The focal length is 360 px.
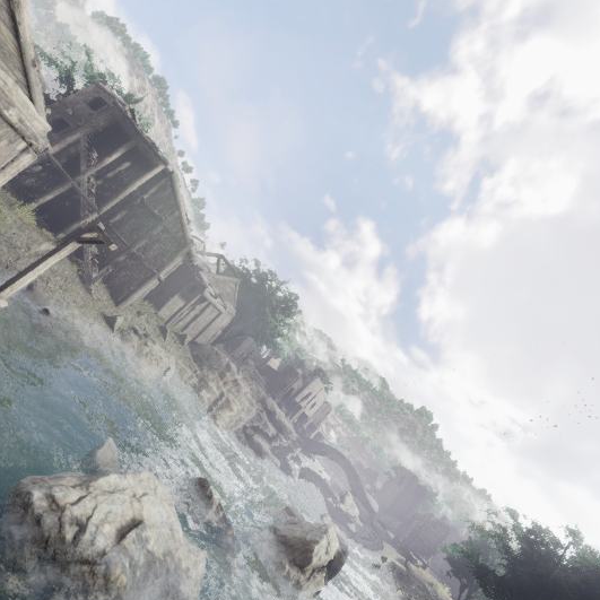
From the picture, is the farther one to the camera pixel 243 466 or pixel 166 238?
pixel 243 466

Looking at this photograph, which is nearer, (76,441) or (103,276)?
(76,441)

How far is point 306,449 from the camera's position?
5965 centimetres

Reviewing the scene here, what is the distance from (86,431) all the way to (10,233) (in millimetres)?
12005

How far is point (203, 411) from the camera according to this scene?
3004 centimetres

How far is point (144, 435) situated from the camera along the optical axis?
1817 centimetres

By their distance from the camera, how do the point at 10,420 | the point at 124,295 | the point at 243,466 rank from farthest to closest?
1. the point at 243,466
2. the point at 124,295
3. the point at 10,420

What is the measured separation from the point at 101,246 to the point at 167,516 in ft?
65.1

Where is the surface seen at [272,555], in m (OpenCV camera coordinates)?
(-1.17, 11.00, 16.11)

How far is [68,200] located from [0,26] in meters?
17.8

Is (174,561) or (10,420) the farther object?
(10,420)

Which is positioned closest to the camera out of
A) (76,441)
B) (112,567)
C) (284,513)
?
(112,567)

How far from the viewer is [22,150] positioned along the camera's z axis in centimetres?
1091

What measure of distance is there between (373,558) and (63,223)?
130 feet

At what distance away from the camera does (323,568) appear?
56.0 ft

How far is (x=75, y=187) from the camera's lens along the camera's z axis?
23.0 metres

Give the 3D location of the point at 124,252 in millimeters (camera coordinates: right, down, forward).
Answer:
(-12310, -3405, 25526)

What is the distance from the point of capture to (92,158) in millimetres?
25234

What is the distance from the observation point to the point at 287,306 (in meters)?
50.2

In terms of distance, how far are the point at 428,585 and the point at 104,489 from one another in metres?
46.1

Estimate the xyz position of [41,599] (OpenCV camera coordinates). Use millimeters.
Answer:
(-5070, 5847, 7410)

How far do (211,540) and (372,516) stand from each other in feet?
151

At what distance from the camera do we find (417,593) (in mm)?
34644
